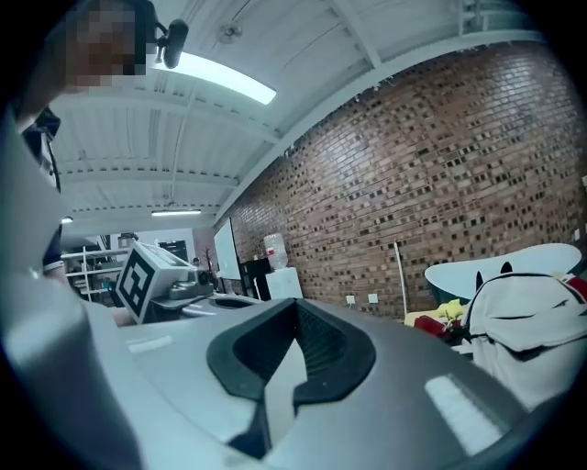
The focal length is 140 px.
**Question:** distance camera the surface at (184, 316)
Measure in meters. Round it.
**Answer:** That's 0.09 m.

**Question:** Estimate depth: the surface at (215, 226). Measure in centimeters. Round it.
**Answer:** The surface at (215, 226) sits about 357 cm away.

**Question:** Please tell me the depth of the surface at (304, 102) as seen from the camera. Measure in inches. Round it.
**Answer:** Looks like 56 in.

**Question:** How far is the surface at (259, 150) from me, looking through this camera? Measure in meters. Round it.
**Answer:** I'd estimate 2.14 m.

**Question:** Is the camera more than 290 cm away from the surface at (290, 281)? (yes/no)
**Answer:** No.

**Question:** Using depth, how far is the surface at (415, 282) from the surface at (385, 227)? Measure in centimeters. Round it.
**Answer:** Looks like 55 cm.

